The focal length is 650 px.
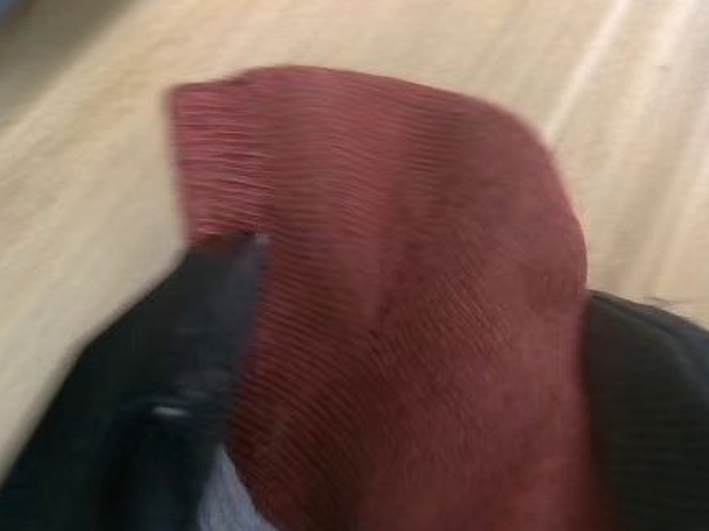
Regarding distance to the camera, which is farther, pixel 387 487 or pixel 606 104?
pixel 606 104

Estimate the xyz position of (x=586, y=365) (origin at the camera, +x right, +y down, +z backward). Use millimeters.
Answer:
(33, 14, -90)

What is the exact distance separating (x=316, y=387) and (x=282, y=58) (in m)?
0.090

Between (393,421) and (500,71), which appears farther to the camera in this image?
(500,71)

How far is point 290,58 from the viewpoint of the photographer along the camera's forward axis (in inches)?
5.91

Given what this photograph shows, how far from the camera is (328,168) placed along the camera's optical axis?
0.341 ft

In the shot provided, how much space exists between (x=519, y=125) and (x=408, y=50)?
4.8 centimetres

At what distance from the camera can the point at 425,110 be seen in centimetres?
11.3

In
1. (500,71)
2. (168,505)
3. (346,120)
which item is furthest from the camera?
(500,71)

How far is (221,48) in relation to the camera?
0.496ft

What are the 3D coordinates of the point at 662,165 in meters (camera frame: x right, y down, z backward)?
(0.066, -0.021, -0.134)

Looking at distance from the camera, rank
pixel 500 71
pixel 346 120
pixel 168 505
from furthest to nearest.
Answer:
pixel 500 71 → pixel 346 120 → pixel 168 505

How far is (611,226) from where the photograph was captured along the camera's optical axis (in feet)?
0.420

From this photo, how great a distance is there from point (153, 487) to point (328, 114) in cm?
6.5

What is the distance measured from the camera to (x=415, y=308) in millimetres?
96

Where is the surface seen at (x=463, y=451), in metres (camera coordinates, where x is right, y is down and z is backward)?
(0.015, 0.025, -0.086)

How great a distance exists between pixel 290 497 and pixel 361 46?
0.352 feet

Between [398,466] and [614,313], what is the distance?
0.036m

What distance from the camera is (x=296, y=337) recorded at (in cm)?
9.3

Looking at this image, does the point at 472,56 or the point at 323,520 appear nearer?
the point at 323,520

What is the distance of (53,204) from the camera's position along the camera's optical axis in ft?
0.430

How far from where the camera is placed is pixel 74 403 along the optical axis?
6.4cm

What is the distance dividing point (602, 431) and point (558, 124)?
78 millimetres
